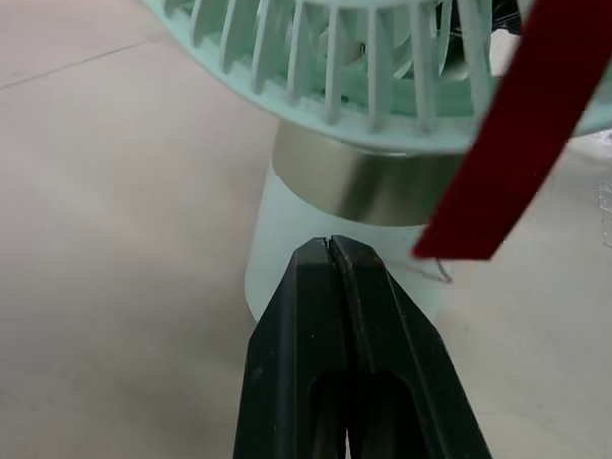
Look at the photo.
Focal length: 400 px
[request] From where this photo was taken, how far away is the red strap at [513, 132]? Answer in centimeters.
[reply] around 6.3 cm
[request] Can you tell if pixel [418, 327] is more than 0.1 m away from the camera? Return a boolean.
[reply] false
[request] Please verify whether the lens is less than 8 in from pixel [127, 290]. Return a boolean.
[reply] true
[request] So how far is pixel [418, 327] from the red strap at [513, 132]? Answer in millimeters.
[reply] around 35 mm
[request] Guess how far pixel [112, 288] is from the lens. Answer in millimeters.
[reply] around 143 mm
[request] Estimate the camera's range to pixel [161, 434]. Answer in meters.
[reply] around 0.111 m
